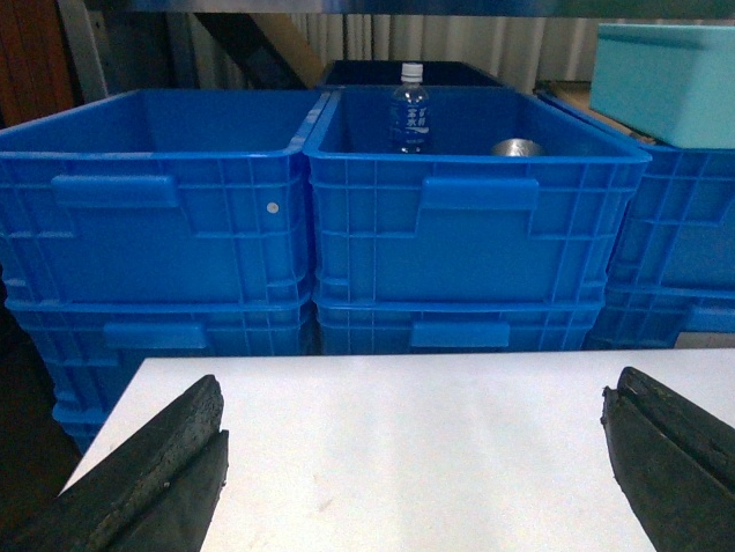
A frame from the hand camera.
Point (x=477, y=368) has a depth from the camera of 47.9 cm.
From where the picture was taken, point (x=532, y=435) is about 40.6 cm away.
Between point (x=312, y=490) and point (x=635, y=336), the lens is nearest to point (x=312, y=490).
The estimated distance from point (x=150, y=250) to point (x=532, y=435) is 39.5 cm.
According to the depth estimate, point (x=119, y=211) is 43.2 cm from the camera.
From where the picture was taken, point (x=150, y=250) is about 45.4 cm away.
